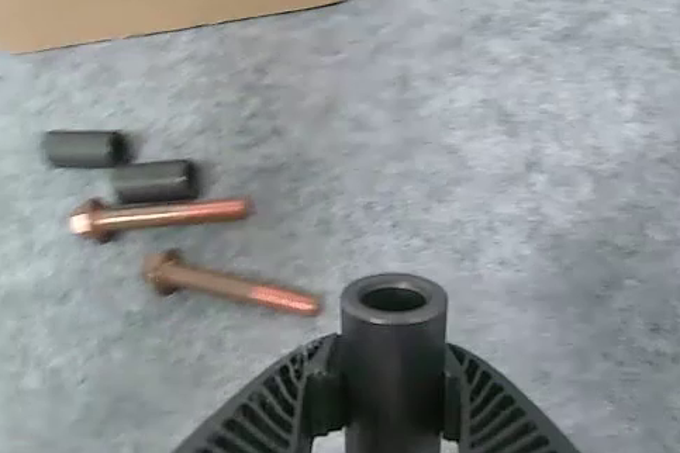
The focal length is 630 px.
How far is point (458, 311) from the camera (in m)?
0.252
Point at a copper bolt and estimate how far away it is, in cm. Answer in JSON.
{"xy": [95, 221], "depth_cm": 27.3}
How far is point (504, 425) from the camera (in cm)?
10.5
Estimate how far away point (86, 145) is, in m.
0.286
